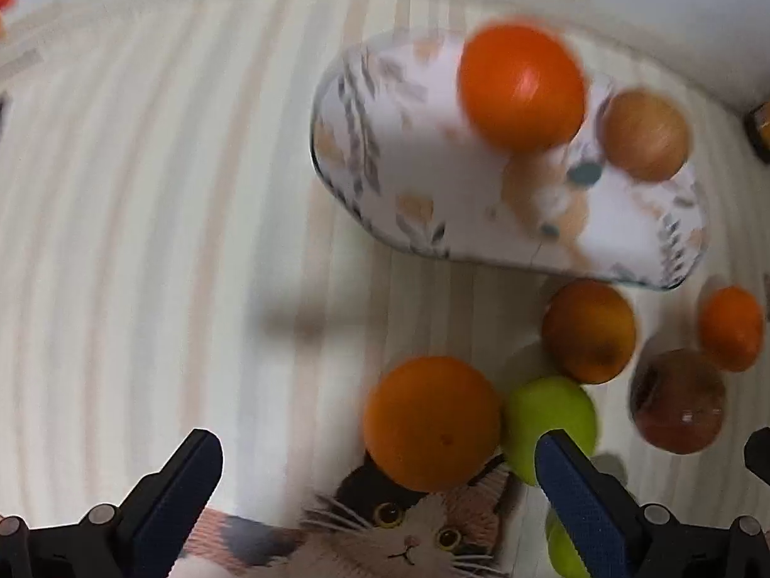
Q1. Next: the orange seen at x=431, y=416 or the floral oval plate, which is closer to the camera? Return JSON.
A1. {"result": "orange"}

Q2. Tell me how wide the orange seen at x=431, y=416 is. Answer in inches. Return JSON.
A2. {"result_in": 2.5}

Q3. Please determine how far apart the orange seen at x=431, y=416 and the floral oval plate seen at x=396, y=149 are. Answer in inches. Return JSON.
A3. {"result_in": 6.0}

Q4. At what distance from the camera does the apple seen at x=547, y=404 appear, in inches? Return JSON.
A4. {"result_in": 6.5}

